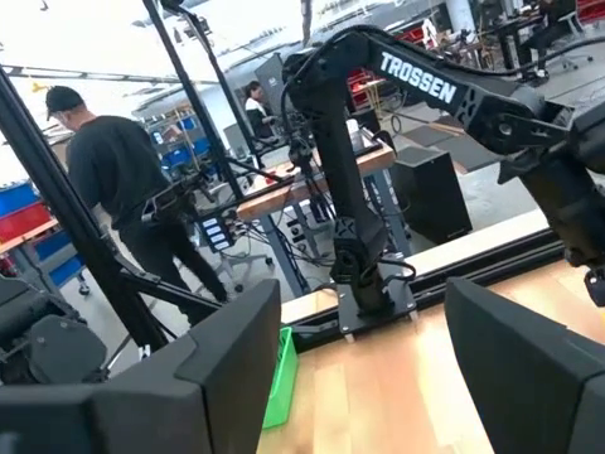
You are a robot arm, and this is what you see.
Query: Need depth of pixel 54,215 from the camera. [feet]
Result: 2.0 ft
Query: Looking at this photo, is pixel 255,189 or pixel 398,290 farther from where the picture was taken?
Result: pixel 255,189
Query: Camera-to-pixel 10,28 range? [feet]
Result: 14.3 ft
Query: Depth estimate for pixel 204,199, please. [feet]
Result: 7.2 ft
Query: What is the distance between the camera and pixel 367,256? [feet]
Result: 2.0 ft
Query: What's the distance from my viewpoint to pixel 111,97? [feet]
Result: 16.4 ft
